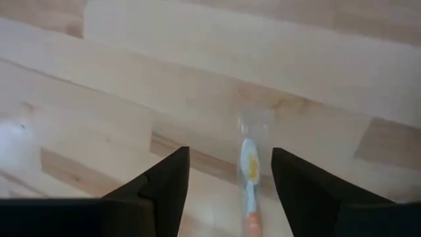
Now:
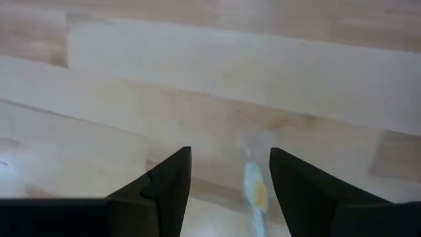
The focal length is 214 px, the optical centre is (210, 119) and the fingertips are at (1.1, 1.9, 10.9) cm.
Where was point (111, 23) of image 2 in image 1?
out of view
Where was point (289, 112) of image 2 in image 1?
[286, 94]
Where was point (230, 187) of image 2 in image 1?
[226, 160]
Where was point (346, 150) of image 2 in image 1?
[335, 133]
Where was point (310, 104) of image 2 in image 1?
[307, 87]
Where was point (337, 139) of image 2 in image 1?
[329, 123]
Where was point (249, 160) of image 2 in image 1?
[246, 136]
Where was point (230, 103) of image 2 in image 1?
[232, 82]
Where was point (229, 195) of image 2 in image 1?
[225, 167]
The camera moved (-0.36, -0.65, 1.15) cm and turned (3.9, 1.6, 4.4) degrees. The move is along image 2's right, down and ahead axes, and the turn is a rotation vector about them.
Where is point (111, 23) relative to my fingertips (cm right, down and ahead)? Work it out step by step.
Match in image 1: out of view, so can't triangulate
Depth ~ 15.9 cm
Right of the camera = (x - centre x) * depth / focal length = (111 - 210) * 15.9 / 214 = -7.4 cm
Down from the camera = (y - centre y) * depth / focal length = (23 - 119) * 15.9 / 214 = -7.1 cm
From the fingertips = (right, down, depth) - fingertips = (-7.4, -7.1, 15.9) - (1.1, 1.9, 10.9) = (-8.5, -9.0, 5.0) cm
Between the fingers? no
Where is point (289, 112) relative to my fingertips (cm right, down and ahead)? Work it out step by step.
Match in image 1: (286, 94)
Lens distortion: small
Corrected for the turn = (286, 94) rotated by (-3.9, -1.6, -4.4) degrees = (277, 103)
Shift in x = 277 - 289 = -12 px
Pixels from centre = 277 - 210 = 67 px
Depth = (focal length * move right - pixels from centre * move ahead) / shift = (214 * (-0.36) - 67 * 1.15) / (-12) = (-77.04 - 77.05) / (-12) = -154.09 / (-12) = 12.8 cm
Right of the camera = (x - centre x) * depth / focal length = (289 - 210) * 12.8 / 214 = 4.7 cm
Down from the camera = (y - centre y) * depth / focal length = (112 - 119) * 12.8 / 214 = -0.4 cm
From the fingertips = (right, down, depth) - fingertips = (4.7, -0.4, 12.8) - (1.1, 1.9, 10.9) = (3.6, -2.3, 1.9) cm
Between the fingers? no
